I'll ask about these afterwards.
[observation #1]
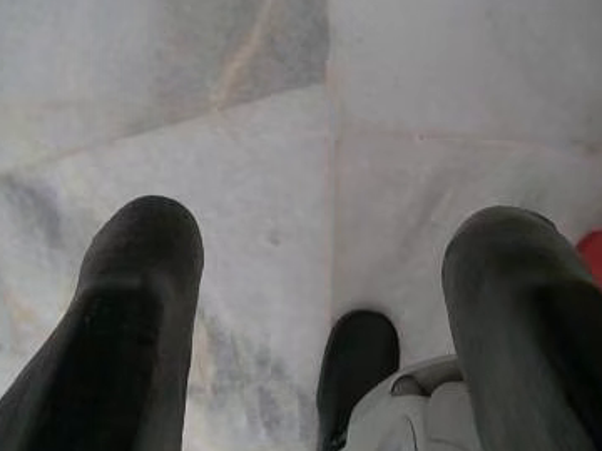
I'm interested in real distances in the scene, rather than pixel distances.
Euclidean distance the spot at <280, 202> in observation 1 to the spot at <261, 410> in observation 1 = 7.9 inches
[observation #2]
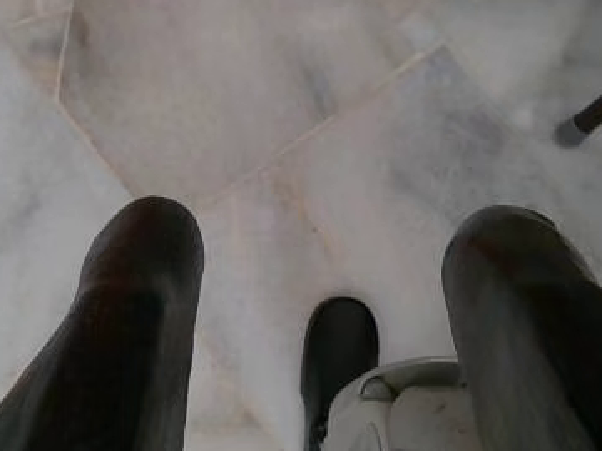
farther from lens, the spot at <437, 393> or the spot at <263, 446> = The spot at <263, 446>
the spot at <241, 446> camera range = 25.6 inches
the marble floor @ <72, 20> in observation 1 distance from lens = 26.6 inches
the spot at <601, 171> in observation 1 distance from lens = 26.5 inches
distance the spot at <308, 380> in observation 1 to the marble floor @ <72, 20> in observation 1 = 16.8 inches
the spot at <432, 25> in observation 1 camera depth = 26.6 inches
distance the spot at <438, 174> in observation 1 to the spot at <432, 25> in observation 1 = 5.8 inches
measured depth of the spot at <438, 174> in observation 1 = 26.4 inches
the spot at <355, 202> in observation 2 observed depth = 26.4 inches
